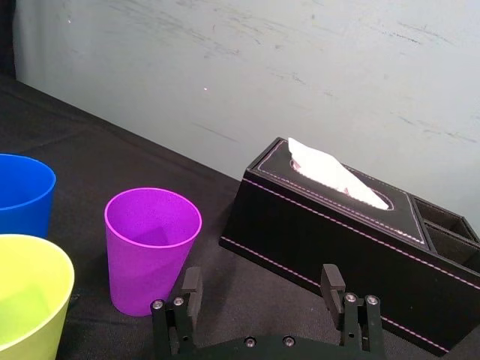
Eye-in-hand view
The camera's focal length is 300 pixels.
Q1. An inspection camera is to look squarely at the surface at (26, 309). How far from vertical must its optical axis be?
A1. 82 deg

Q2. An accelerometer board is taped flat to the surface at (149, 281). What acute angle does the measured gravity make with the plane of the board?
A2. 8 deg

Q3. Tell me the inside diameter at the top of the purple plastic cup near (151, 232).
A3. 2.3 inches

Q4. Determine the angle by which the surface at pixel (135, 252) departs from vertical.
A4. 7 deg

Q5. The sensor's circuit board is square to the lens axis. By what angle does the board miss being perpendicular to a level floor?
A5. 28 deg

